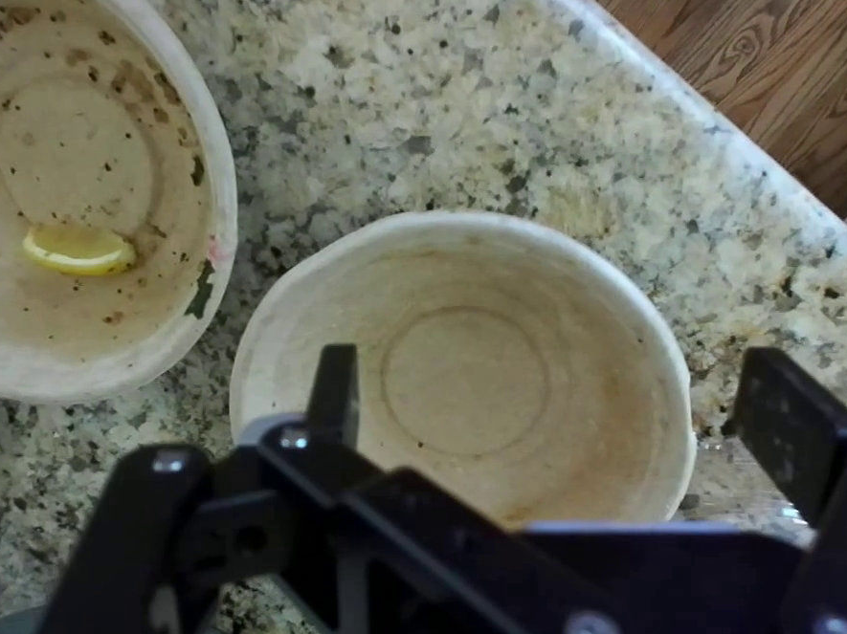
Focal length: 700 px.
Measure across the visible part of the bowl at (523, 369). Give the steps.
Physical span ≈ 19.2 cm
Edge pixels: (268, 292), (692, 431)
Span in pixels = √((692 − 268)² + (431 − 292)²) = 446 px
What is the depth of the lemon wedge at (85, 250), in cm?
35.0
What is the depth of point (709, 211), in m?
0.33
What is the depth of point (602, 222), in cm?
33.8
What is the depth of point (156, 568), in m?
0.09
